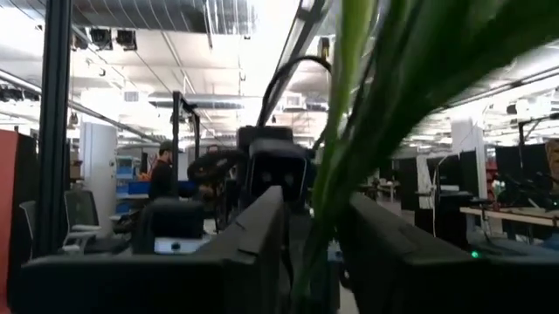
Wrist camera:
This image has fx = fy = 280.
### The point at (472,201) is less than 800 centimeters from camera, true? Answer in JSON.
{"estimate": true}

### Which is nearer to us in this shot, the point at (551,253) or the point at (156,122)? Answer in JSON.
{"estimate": "point at (551,253)"}

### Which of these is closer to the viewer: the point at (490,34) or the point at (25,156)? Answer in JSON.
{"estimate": "point at (490,34)"}

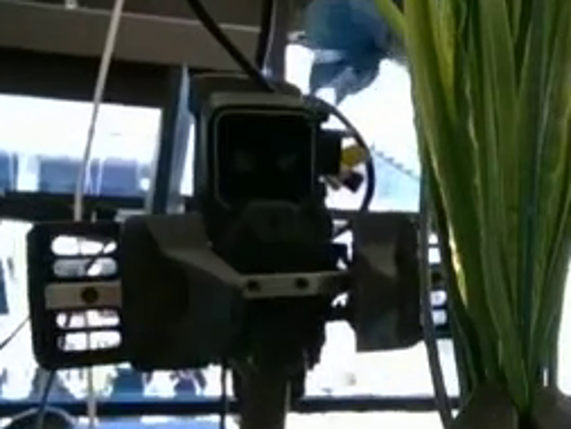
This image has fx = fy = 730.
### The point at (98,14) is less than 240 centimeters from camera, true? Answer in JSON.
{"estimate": false}

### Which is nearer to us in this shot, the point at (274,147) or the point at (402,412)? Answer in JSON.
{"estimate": "point at (274,147)"}

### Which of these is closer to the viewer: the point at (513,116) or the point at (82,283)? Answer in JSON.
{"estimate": "point at (513,116)"}

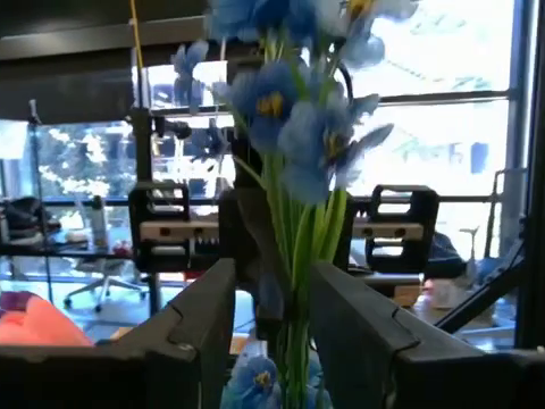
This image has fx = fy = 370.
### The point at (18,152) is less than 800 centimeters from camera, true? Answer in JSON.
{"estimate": true}

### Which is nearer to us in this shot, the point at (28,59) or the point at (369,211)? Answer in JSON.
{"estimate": "point at (369,211)"}

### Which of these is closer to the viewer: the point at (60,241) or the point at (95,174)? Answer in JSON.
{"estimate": "point at (60,241)"}

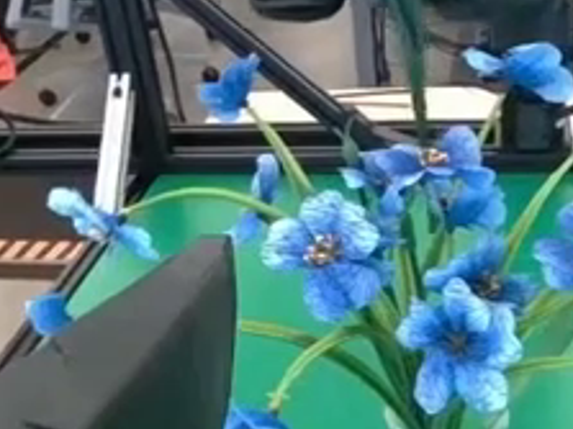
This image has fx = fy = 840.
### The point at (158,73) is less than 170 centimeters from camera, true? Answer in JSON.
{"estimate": true}

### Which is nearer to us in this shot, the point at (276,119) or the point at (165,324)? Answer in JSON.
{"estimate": "point at (165,324)"}

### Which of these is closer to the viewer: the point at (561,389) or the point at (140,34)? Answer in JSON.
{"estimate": "point at (561,389)"}

